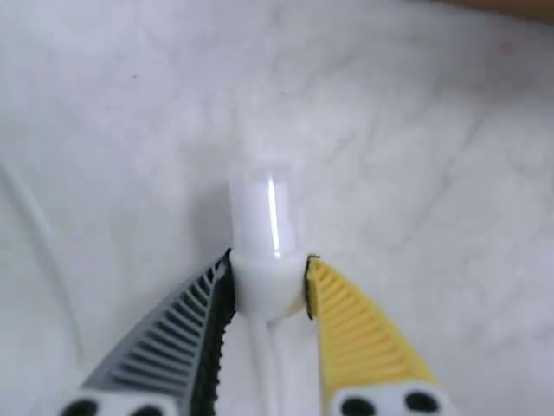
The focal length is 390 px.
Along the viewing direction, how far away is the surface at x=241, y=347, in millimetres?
134 mm

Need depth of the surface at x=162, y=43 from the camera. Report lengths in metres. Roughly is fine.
0.12 m

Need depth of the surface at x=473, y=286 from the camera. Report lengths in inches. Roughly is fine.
6 in

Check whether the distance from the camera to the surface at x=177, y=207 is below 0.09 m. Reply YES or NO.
NO

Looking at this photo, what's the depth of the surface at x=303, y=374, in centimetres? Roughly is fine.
14 cm

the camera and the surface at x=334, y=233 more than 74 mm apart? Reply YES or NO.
YES

